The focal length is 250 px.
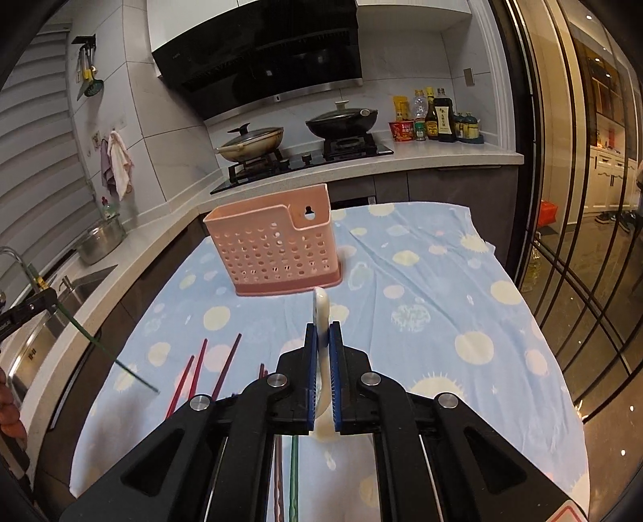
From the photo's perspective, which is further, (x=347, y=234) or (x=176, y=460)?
(x=347, y=234)

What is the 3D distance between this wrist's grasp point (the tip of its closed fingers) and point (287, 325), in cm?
21.5

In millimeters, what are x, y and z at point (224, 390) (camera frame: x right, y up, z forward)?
(-121, -146, 262)

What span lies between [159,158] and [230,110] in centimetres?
51.9

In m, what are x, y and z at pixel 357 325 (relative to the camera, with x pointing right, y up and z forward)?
(0.044, -0.070, 0.311)

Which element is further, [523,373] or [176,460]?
[523,373]

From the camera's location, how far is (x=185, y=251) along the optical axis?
794 mm

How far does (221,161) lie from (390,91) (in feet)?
3.45

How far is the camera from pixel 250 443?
4.7 centimetres

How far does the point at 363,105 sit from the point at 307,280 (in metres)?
1.18

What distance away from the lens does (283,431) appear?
62 mm

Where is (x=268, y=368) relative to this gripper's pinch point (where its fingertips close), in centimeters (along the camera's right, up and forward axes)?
(-6.7, -8.2, 15.3)

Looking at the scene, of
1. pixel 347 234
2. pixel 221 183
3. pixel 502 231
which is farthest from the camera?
pixel 221 183

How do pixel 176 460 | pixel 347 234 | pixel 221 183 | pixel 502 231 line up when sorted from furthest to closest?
1. pixel 221 183
2. pixel 502 231
3. pixel 347 234
4. pixel 176 460

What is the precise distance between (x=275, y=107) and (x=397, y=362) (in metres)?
1.36

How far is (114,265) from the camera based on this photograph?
569mm

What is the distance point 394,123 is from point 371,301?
3.494 feet

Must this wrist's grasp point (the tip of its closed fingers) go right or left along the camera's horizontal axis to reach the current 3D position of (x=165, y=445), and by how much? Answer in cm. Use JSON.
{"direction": "left", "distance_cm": 4.2}

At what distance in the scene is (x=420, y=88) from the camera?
102.3 cm

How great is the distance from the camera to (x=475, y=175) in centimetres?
75.7

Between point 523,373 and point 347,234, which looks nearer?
point 523,373

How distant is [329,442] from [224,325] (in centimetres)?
23.9

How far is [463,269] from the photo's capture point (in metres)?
0.35

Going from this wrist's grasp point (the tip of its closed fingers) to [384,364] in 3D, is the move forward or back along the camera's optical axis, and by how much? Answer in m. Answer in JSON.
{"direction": "forward", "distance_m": 0.127}

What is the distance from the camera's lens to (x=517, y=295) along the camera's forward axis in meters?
0.28

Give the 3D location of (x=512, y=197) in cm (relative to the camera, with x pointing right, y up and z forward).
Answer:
(79.1, 30.6, 79.0)

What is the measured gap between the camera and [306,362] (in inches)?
3.41
